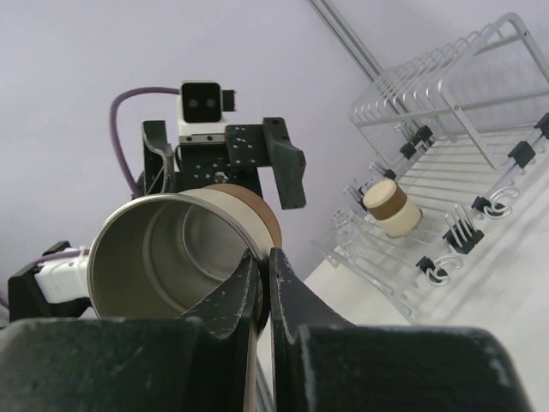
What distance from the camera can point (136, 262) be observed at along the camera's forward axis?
0.162 meters

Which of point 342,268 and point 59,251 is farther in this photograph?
point 342,268

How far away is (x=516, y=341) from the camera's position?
37.7 cm

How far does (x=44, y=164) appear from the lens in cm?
72.0

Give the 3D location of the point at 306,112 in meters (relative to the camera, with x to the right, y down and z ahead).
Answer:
(0.081, -0.242, 0.840)

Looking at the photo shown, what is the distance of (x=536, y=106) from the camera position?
0.574 meters

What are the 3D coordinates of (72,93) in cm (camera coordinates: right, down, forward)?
(-43.5, -24.7, 71.7)

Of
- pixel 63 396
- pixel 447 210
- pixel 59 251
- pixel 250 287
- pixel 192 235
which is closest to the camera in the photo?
pixel 63 396

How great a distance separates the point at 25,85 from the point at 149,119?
253mm

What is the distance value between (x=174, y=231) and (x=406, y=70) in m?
0.635

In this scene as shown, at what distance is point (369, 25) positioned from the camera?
2.491ft

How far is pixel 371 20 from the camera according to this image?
74.1 cm

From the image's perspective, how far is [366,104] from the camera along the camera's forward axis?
2.138 ft

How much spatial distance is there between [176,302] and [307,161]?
2.357ft

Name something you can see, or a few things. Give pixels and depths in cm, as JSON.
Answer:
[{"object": "cup", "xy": [390, 208], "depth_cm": 58.5}, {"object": "dish rack", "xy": [463, 146], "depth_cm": 74.5}]

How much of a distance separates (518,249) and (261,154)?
39.5cm

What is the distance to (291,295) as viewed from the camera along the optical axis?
92mm

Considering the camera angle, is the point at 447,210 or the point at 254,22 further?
the point at 254,22
